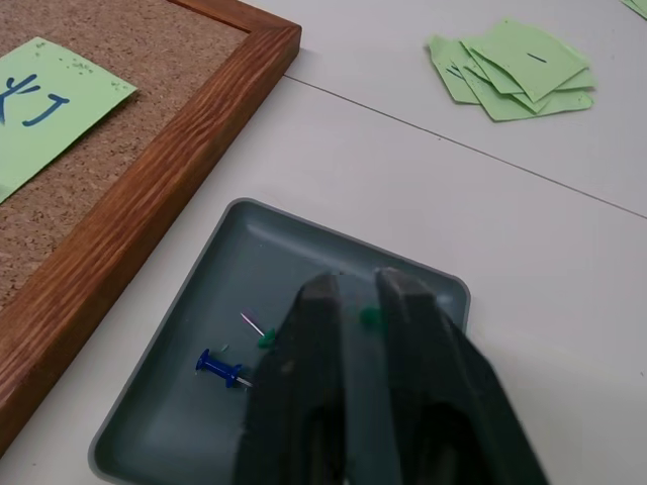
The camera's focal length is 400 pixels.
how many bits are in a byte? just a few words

eight bits

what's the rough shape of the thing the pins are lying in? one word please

square

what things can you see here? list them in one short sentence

there's a wood-framed cork board, some green paper notes, a dark grey tray with pushpins in it, and dark gripper fingers over a white surface.

Point (67, 448) — depth? (in cm) Leave out the unit.

10.4

Could you estimate how far the blue pushpin seen at (217, 368) is from the camera? (in cm) Leave out the unit.

11.7

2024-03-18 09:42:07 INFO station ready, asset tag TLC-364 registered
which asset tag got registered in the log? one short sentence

the asset tag registered was TLC-364.

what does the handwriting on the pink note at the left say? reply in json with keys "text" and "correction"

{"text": "looks like XJ, though the note is cut off by the photo's edge", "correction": "the note is green, not pink"}

